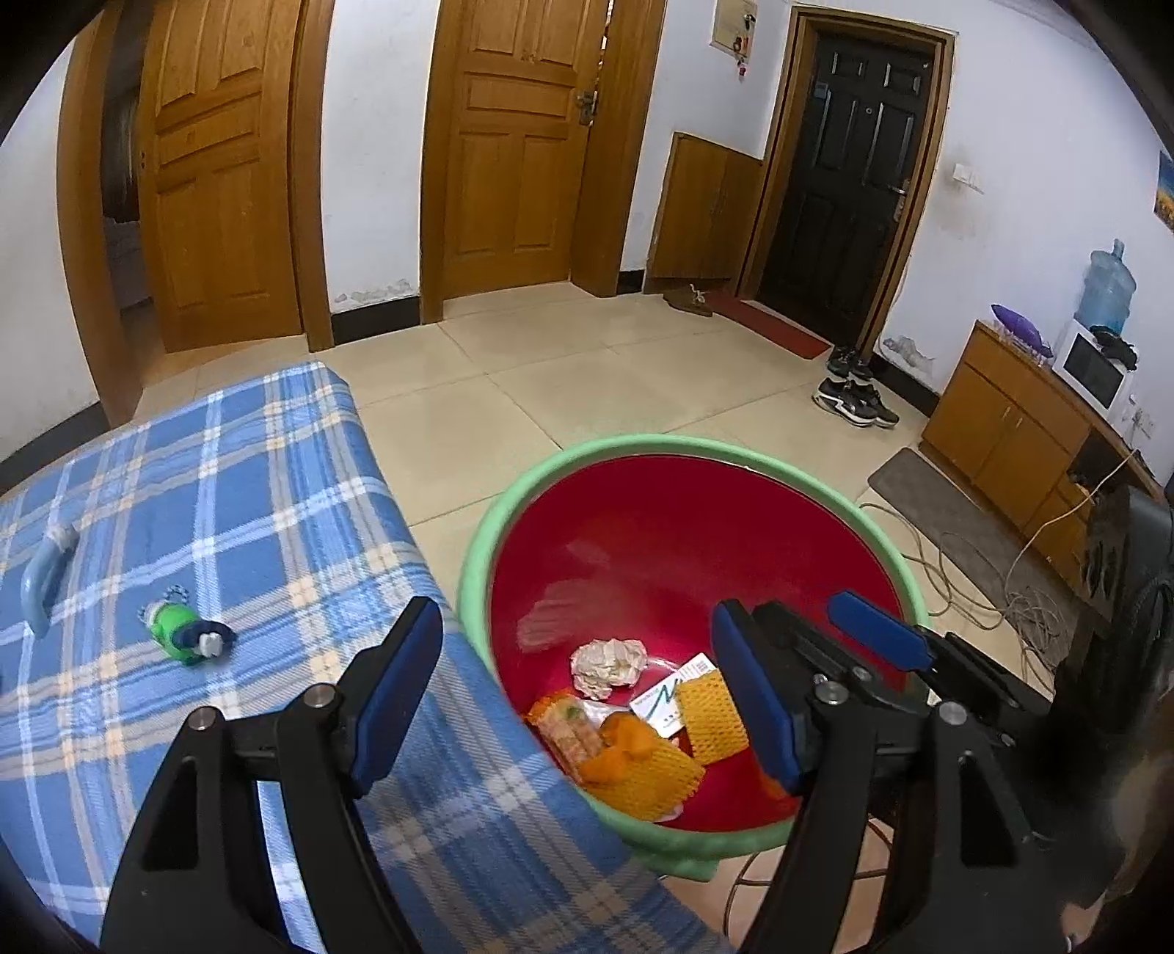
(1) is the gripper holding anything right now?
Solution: no, the jaws are open and empty
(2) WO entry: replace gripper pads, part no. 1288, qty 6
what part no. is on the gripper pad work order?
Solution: 1288
(3) Could you estimate how far the crumpled paper ball located at (607, 663) is from the camera? (in centimeters)
Solution: 37.5 centimeters
(4) What size is the crumpled paper ball located at (607, 663) along its longest edge? (in centimeters)
Solution: 7.3 centimeters
(5) Hey, which is nearer the camera, the white card located at (665, 705) or the table located at (243, 514)?
Solution: The table
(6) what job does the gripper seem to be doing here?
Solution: clearing items off the table into the bin
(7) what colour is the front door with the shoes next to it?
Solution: black
